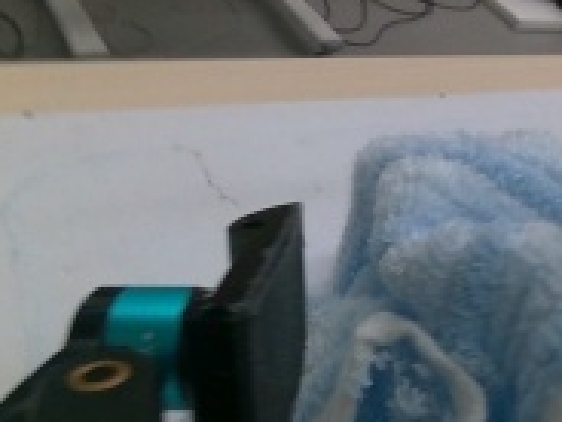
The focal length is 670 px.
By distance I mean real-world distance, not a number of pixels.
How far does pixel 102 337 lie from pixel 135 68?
0.261 m

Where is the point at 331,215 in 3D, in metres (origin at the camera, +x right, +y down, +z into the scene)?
(0.021, 0.002, 0.261)

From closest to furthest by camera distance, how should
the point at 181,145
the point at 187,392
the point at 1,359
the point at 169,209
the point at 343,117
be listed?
the point at 187,392 → the point at 1,359 → the point at 169,209 → the point at 181,145 → the point at 343,117

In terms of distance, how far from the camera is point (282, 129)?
304mm

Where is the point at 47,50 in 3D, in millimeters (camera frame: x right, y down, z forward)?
(-503, -352, 1567)

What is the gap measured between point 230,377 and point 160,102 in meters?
0.243

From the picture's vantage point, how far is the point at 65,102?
0.296 meters

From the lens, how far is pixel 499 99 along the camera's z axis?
0.359 metres

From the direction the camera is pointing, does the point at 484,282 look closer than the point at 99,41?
Yes

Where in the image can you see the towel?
(478, 304)

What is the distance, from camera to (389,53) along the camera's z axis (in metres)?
1.838

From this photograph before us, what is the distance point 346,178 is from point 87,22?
1.487 metres

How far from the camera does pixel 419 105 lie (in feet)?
1.113

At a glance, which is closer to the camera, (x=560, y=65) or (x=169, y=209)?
(x=169, y=209)

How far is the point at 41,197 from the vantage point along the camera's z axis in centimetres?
24.8

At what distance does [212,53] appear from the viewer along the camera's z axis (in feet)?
5.551

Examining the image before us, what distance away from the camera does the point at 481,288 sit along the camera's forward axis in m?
0.090

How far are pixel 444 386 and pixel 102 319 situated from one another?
0.145ft
